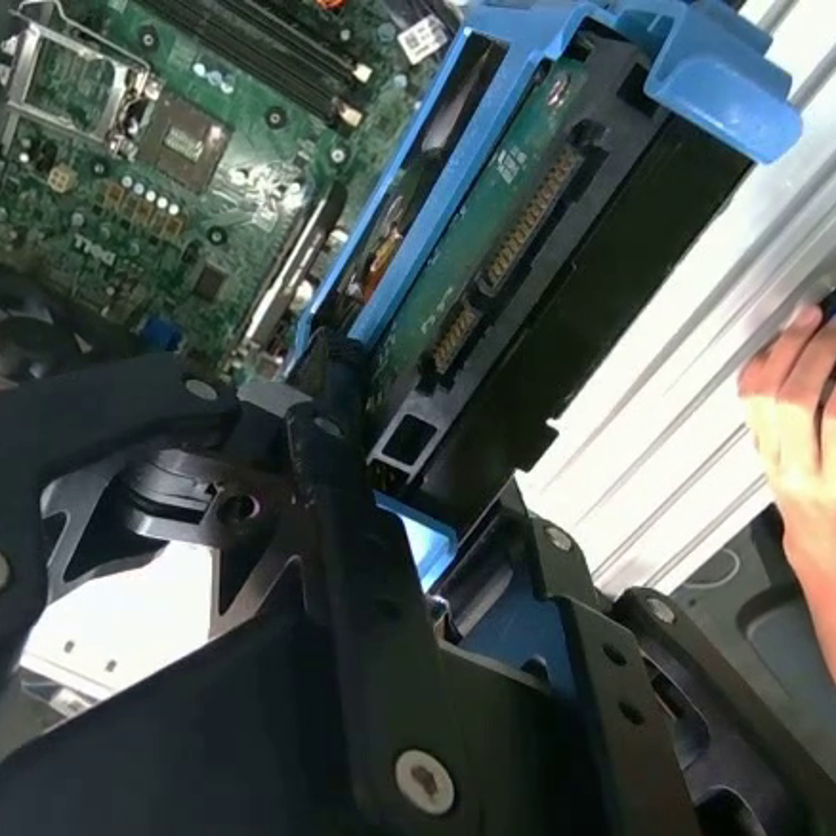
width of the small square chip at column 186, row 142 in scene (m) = 0.040
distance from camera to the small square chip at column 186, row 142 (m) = 0.414
